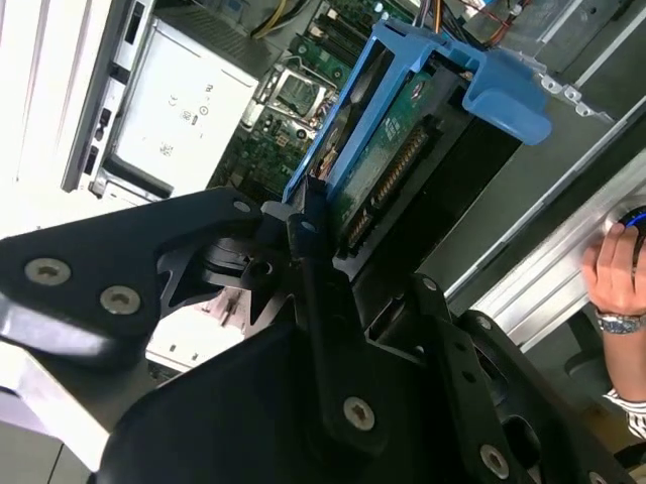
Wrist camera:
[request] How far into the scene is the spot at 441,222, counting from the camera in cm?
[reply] 12.0 cm
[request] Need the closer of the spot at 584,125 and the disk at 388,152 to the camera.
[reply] the disk at 388,152
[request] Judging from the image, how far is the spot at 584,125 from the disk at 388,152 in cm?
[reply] 29.2 cm
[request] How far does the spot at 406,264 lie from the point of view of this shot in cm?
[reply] 12.7 cm
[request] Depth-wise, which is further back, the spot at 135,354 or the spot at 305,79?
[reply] the spot at 305,79
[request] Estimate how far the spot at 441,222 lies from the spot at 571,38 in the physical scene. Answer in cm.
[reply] 40.6 cm
